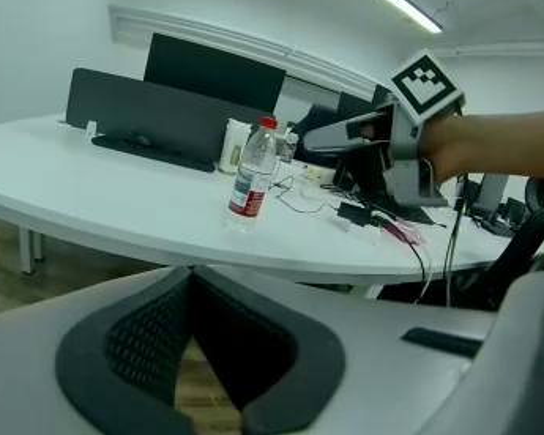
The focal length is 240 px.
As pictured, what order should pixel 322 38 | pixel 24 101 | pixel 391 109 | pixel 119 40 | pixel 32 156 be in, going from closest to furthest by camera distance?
1. pixel 391 109
2. pixel 32 156
3. pixel 24 101
4. pixel 119 40
5. pixel 322 38

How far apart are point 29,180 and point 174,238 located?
0.321m

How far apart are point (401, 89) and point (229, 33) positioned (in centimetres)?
342.5

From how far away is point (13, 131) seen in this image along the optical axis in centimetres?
42.7

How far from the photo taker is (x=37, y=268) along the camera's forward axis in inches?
33.07

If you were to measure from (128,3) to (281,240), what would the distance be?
3821 mm

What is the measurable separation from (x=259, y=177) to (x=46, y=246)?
1.344 meters

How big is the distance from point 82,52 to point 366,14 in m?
4.345

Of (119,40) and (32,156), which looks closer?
(32,156)

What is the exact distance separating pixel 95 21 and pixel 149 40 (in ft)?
2.989

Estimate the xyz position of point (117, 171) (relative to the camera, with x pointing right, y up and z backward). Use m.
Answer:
(-0.393, 0.107, -0.519)

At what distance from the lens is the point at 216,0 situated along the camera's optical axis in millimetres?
2450

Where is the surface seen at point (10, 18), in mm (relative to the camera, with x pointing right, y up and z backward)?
(-1511, 1159, -507)

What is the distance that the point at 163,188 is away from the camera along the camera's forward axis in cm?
54.1

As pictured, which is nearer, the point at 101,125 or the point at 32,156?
the point at 32,156

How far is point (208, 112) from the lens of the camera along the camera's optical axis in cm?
80.2

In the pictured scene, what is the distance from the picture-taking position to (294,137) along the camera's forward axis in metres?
1.460

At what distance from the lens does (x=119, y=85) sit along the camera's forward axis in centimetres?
64.0

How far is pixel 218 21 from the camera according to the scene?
2596 mm

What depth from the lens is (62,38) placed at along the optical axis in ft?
3.716

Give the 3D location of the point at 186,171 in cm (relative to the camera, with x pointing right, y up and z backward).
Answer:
(-26.9, 14.5, -72.6)

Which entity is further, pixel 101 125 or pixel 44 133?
pixel 101 125

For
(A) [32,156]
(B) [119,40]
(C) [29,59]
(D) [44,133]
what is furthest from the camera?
(B) [119,40]
